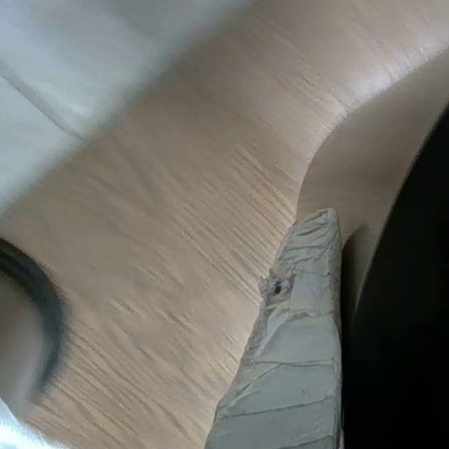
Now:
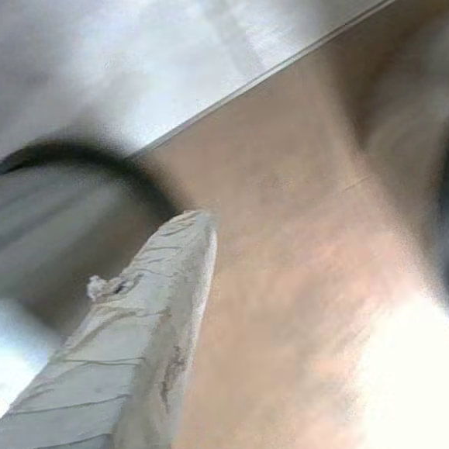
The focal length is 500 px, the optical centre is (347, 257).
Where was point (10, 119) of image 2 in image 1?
out of view
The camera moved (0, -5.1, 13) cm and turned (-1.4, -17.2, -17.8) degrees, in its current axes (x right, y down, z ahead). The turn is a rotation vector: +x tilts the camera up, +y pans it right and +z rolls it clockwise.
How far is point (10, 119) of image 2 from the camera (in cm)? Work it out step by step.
Match in image 1: out of view, so can't triangulate
Depth ~ 47.0 cm
